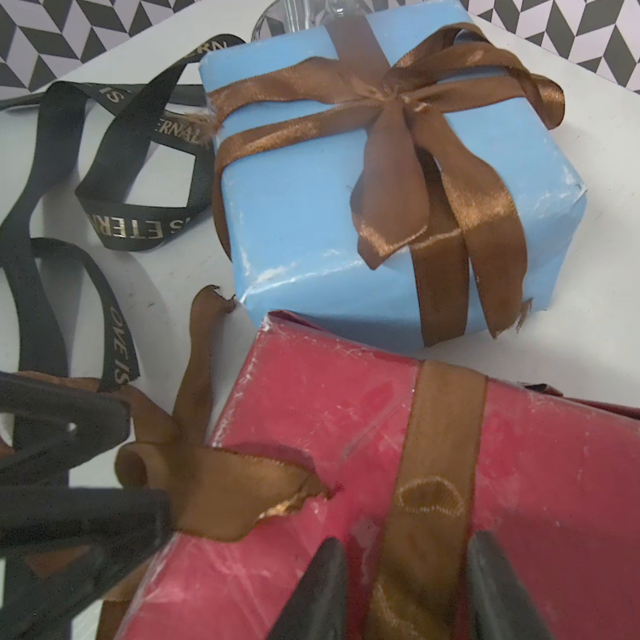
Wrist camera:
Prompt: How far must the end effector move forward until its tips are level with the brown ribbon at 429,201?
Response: Around 9.1 centimetres to go.

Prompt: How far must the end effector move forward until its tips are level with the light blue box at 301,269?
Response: Around 7.5 centimetres to go.

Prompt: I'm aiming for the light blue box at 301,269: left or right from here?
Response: Left!

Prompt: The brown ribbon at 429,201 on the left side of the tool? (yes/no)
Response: no

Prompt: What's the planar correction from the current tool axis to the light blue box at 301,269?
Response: It's 3.2 centimetres to the left and 4.3 centimetres up.

